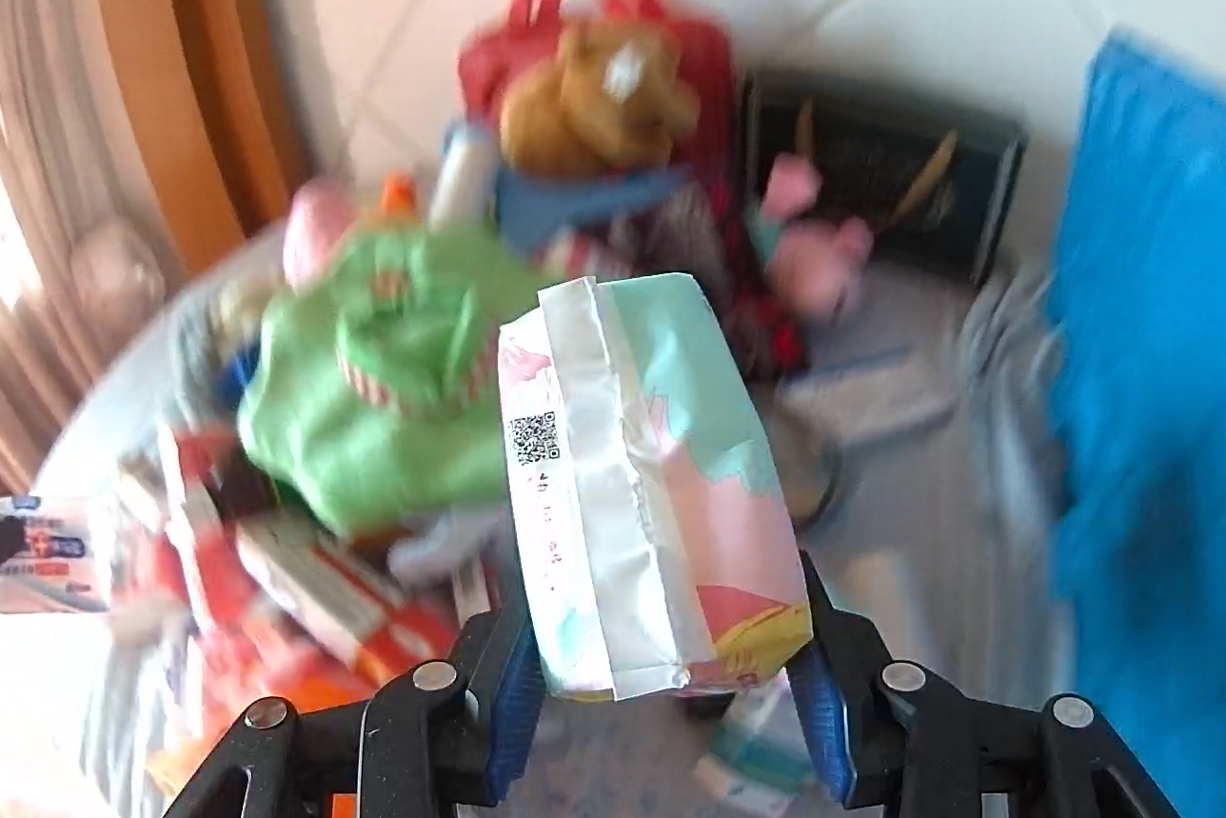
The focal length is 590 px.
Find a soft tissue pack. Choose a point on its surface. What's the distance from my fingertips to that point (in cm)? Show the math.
Where the fingertips would meet: pixel (677, 570), depth: about 12.9 cm
Soft tissue pack: pixel (649, 485), depth: about 8.8 cm
Forward = object depth - fingertip depth = 8.8 - 12.9 = -4.1 cm
Right of the fingertips: about -0.4 cm
Down from the fingertips: about -2.5 cm
Total distance = sqrt(forward^2 + right^2 + down^2) = sqrt((-4.1)^2 + (-0.4)^2 + (-2.5)^2) = 4.8 cm
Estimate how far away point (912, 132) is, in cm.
45.6
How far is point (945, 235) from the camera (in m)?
0.50
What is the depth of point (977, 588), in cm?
29.9
